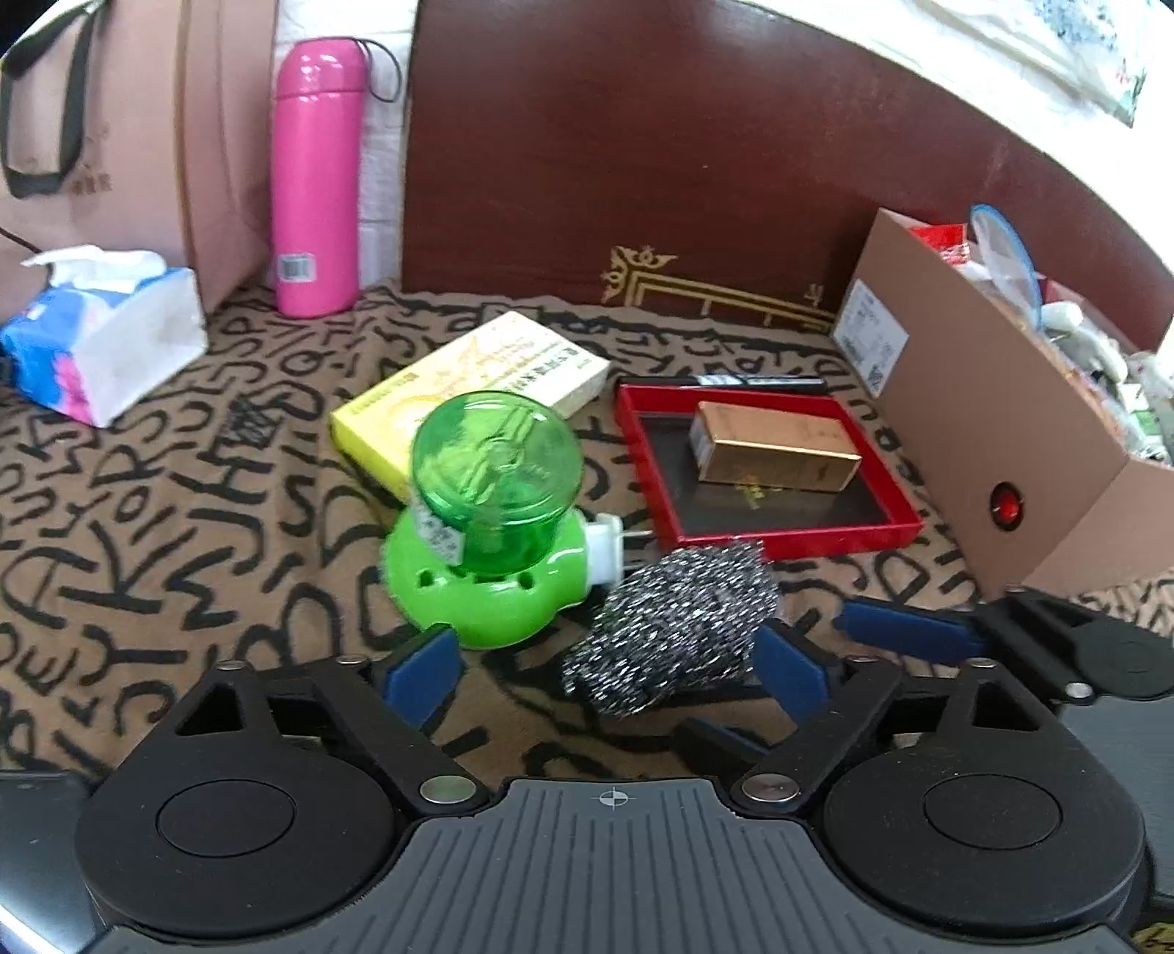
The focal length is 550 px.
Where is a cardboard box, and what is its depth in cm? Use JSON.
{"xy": [984, 412], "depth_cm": 24.9}
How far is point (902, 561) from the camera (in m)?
0.248
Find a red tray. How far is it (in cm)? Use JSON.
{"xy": [890, 528], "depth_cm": 23.8}
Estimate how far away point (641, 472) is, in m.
0.245
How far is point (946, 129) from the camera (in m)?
0.295
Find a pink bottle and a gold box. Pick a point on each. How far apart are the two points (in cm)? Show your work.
Pink bottle: at (323, 74), depth: about 23.0 cm
Gold box: at (739, 445), depth: about 24.5 cm
Gap across the image: about 33.8 cm
Depth gap = 24.5 - 23.0 = 1.5 cm
Total distance = sqrt(gap across the image^2 + depth gap^2) = sqrt(33.8^2 + 1.5^2) = 33.8 cm
